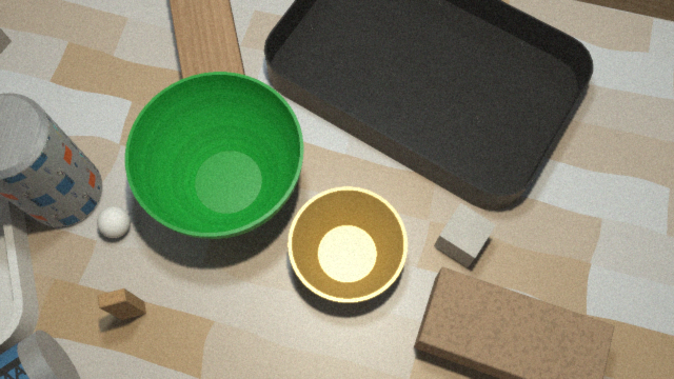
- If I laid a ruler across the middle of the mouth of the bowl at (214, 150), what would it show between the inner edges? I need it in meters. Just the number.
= 0.13
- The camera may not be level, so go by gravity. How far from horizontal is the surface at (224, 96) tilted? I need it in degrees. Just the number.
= 67
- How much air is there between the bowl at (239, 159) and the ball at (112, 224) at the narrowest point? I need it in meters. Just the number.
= 0.03
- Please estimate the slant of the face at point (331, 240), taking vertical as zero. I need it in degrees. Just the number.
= 90
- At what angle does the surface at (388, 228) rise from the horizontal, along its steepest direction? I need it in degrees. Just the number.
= 59
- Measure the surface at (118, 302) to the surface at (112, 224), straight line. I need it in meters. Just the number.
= 0.08
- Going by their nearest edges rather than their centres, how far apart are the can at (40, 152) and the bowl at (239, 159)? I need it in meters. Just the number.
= 0.04
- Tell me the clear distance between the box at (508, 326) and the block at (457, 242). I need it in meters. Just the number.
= 0.02
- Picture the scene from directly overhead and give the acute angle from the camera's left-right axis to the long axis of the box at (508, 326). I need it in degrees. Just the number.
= 20
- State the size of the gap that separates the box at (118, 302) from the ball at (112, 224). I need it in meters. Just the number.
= 0.06
